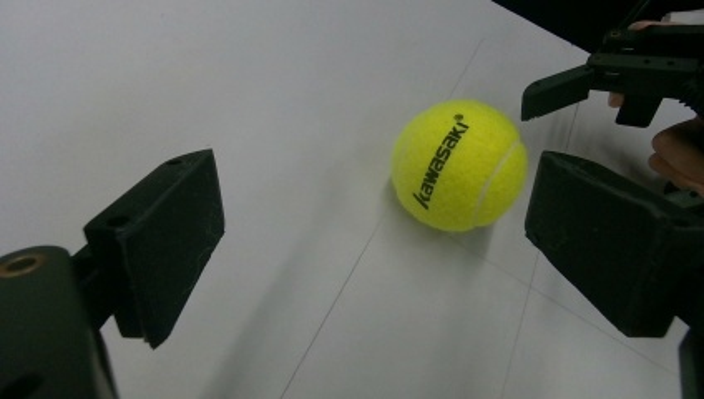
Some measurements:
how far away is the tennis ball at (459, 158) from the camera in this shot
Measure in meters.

0.158

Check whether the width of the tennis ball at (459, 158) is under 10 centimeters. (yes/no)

yes

